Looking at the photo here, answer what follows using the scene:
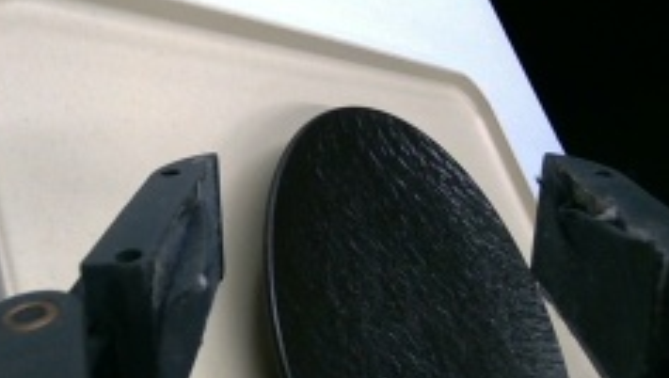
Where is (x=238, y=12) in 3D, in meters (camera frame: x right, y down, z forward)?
(-0.042, -0.078, 0.267)

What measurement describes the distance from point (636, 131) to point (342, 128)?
102.8 cm

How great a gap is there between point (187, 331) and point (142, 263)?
0.061 ft

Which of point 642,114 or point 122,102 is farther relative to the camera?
point 642,114

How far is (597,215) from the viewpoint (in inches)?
3.39

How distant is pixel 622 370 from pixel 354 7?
1.121ft

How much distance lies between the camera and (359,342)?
22.9 cm

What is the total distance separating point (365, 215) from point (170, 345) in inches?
7.51

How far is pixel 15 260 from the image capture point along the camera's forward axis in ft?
0.531

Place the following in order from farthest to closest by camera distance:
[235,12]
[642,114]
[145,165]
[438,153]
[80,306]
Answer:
[642,114] > [438,153] > [235,12] > [145,165] > [80,306]

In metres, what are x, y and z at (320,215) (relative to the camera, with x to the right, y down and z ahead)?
(-0.005, 0.010, 0.238)

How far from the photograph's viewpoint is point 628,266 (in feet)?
0.256

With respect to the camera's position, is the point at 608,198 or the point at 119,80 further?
the point at 119,80

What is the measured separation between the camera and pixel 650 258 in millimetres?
73

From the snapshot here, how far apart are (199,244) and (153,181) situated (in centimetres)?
1.2

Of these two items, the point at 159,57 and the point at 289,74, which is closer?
the point at 159,57

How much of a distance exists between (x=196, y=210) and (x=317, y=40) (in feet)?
0.780

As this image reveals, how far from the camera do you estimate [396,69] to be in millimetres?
383

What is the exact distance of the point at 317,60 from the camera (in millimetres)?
320

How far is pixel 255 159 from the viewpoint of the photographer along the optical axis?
0.826 feet

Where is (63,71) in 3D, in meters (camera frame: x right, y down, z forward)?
(-0.088, -0.038, 0.196)

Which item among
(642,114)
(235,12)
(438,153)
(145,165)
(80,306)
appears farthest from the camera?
(642,114)

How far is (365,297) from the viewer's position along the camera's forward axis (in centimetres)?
24.4
